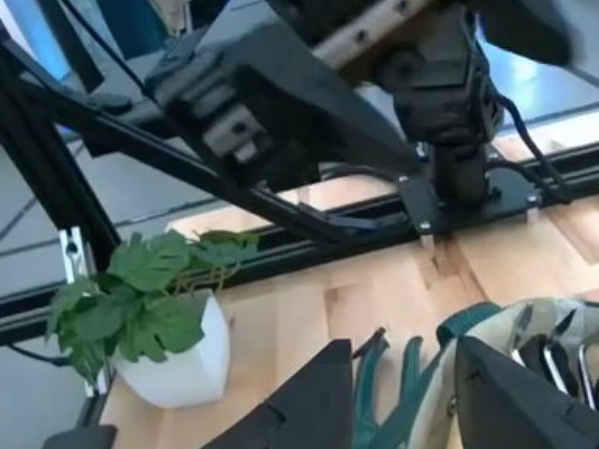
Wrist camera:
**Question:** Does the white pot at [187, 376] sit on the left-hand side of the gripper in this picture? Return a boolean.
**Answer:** True

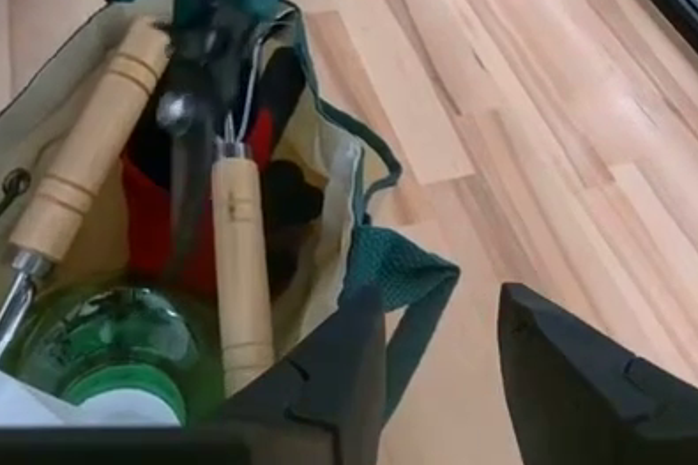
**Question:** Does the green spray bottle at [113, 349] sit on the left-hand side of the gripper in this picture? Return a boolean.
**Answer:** True

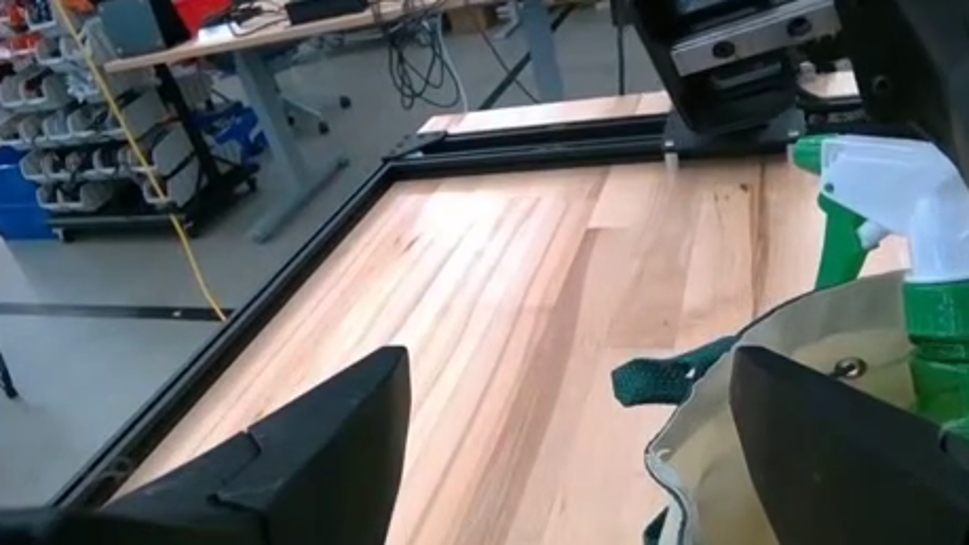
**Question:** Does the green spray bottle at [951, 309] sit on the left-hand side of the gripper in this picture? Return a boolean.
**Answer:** False

